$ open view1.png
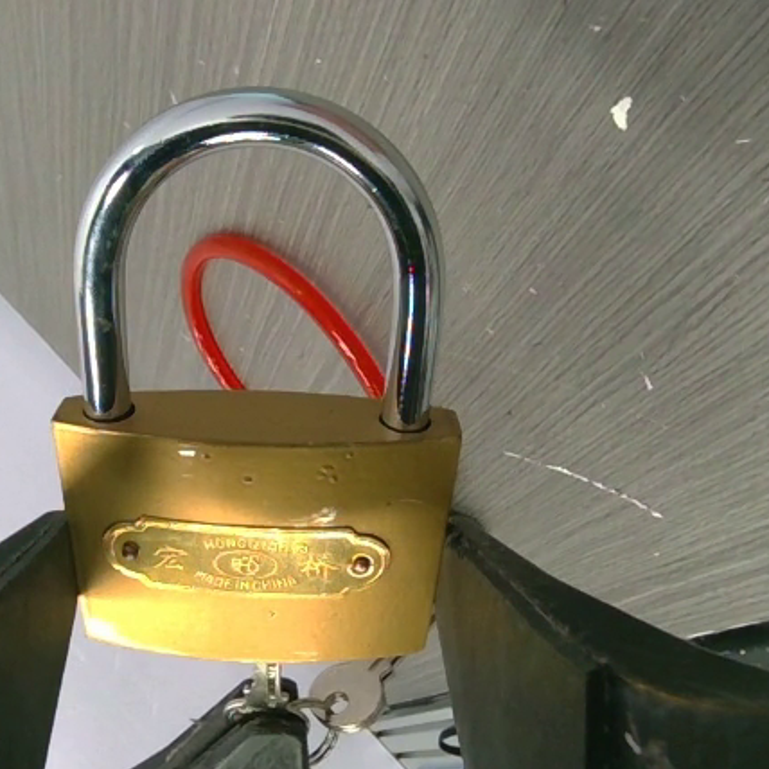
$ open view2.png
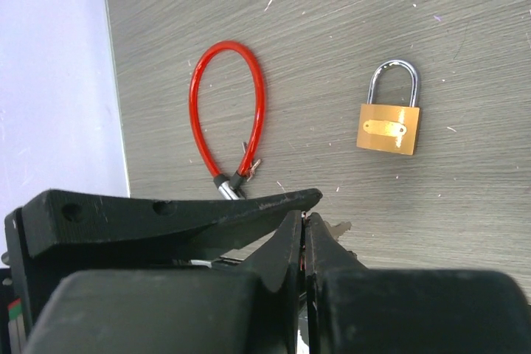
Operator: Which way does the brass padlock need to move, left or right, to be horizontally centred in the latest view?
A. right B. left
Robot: B
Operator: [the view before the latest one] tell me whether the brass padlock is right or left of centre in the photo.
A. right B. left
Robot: B
